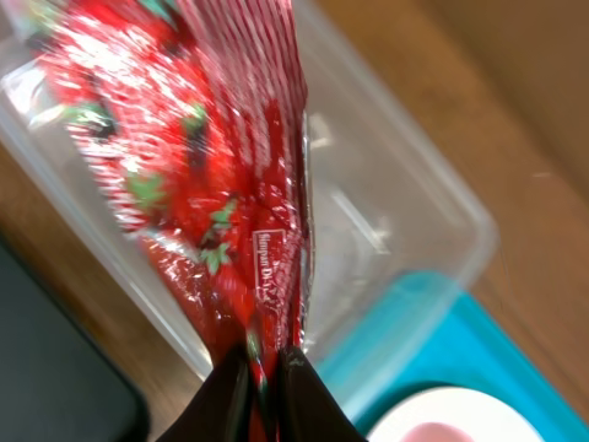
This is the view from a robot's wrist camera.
Input: How far into the scene is the spot at 436,189, counting from the camera? Answer in centimetres. Roughly is fine.
Output: ~26 cm
Input: Distance of the spot at 4,131 from the lens? Answer in centimetres. Roughly is fine.
Output: ~27 cm
Input: For the spot at 554,111 and the spot at 237,376, how much farther from the camera is the first? Answer in centimetres. Roughly is fine.
Output: ~33 cm
Input: As seen in the photo, which lies farther from the camera: the spot at 383,404 or the spot at 59,389?
Output: The spot at 383,404
